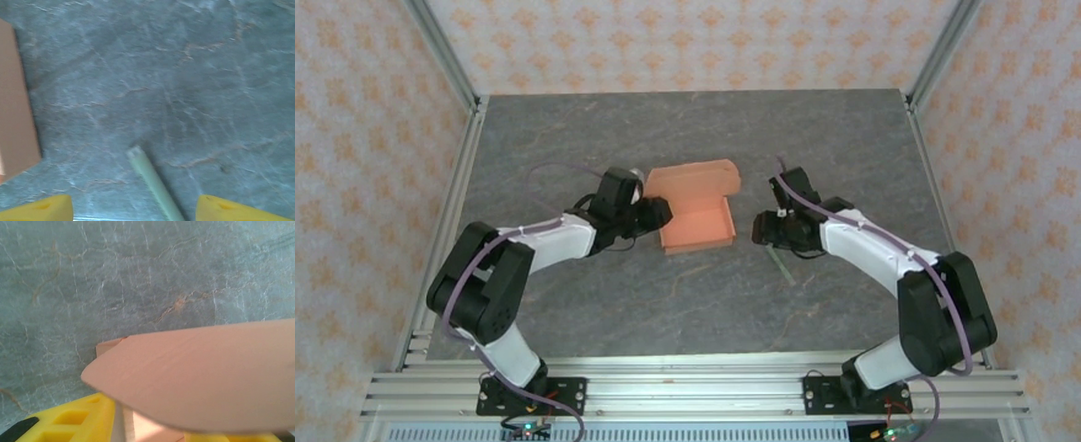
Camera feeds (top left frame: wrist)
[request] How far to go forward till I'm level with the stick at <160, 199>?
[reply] That'd be 4.0 centimetres.
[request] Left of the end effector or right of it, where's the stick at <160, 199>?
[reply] Right for the stick at <160, 199>.
